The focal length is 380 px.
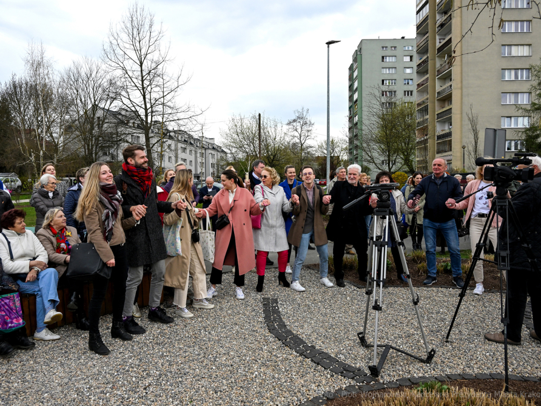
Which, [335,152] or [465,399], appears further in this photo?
[335,152]

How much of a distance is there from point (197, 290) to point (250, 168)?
30939 millimetres

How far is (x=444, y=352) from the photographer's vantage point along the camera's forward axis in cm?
431

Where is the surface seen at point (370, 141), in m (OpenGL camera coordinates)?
(7.86, 4.80, -30.13)

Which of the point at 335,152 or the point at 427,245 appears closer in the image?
the point at 427,245

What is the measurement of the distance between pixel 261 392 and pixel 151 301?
2.49 m

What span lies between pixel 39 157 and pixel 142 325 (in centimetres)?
3202

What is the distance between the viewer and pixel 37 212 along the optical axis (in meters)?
6.57

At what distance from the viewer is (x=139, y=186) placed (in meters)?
4.89

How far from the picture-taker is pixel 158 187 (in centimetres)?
588

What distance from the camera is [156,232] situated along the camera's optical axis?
508cm

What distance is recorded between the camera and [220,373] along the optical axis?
389 cm

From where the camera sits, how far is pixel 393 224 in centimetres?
391

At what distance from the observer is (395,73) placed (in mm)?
75663

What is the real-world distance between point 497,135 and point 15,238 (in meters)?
8.51

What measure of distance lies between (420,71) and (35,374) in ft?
189

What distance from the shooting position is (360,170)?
7282 mm

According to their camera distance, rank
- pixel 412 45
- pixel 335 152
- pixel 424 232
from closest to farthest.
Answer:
pixel 424 232
pixel 335 152
pixel 412 45

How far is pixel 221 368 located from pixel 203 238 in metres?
2.49

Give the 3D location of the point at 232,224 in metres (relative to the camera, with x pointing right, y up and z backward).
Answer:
(-0.64, -0.37, -6.48)

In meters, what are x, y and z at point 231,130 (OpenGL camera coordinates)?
(-3.87, 7.22, -38.24)

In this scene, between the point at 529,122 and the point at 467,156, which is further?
the point at 467,156

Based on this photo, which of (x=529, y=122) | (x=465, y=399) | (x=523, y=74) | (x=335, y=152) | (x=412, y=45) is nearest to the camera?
(x=465, y=399)
